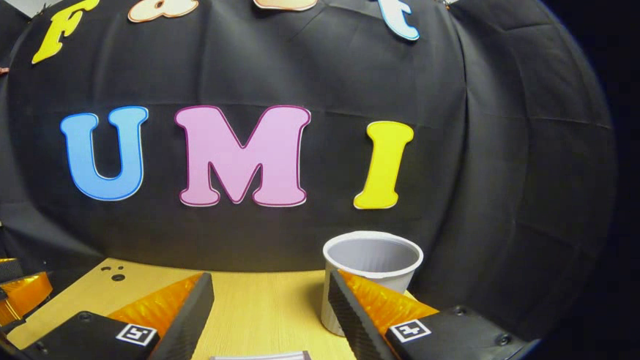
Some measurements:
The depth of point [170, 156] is 52.3 centimetres.
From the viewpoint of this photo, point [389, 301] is 10.5 centimetres away.
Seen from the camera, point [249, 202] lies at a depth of 61.8 centimetres.
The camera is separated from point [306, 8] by 49.1 centimetres.
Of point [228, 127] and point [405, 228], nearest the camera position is point [228, 127].
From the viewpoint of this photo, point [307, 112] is 59.0 centimetres away.
